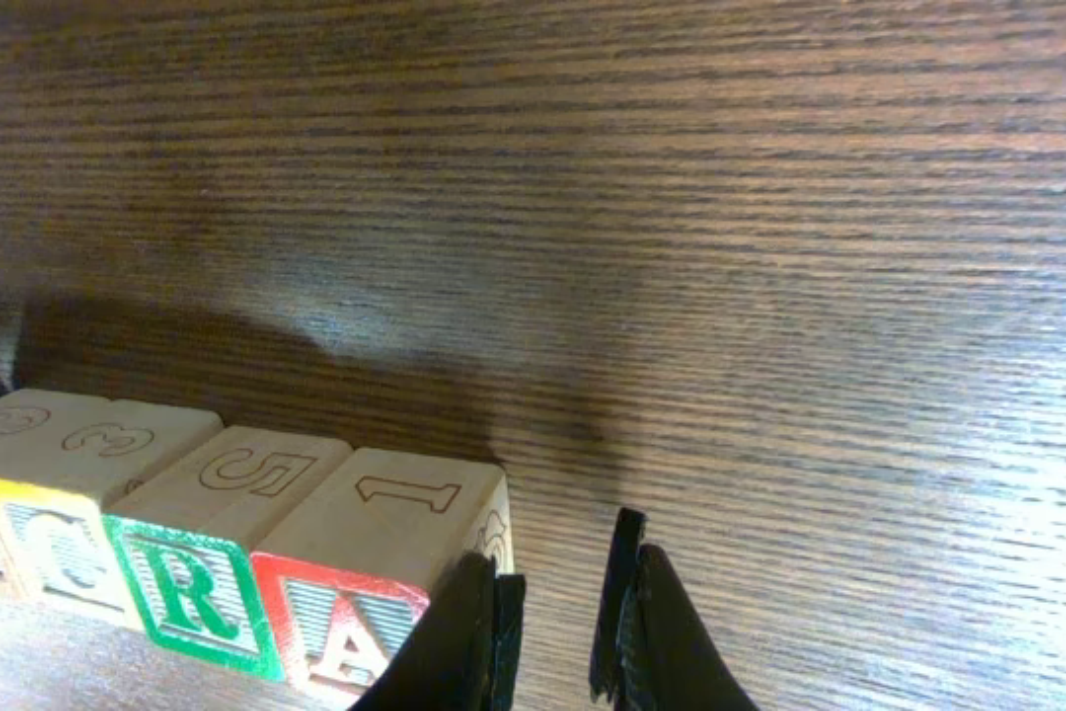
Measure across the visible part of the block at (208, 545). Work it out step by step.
Physical size ~ 4.1 cm
Edges: (176, 651), (245, 426)
Size in pixels = sqrt((245 - 176)**2 + (651 - 426)**2) = 235 px
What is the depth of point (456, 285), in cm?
10.1
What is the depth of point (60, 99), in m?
0.111
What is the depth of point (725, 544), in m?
0.103
